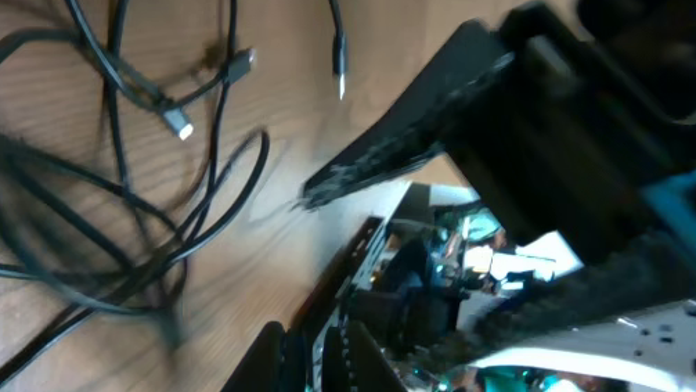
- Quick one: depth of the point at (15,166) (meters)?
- Roughly 0.169 m
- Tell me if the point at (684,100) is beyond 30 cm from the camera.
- No
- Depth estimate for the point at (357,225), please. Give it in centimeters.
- Roughly 65.3 cm
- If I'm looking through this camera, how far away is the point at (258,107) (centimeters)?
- Roughly 34.2 cm
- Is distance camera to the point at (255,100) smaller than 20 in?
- Yes
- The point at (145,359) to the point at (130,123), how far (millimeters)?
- Roughly 139 mm
